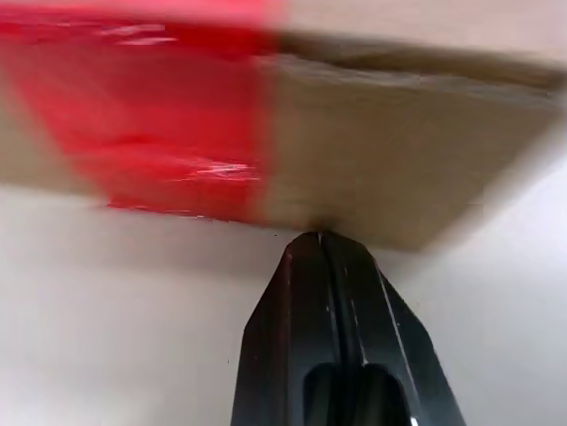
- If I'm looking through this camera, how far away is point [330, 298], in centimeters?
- It's about 6.6 cm away.
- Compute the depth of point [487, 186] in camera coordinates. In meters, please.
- Close to 0.068 m.
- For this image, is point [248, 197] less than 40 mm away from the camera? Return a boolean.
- false
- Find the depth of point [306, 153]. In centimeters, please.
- About 6.7 cm.
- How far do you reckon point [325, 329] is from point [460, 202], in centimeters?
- Looks like 3.6 cm.
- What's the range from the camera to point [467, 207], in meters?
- I'd estimate 0.075 m.
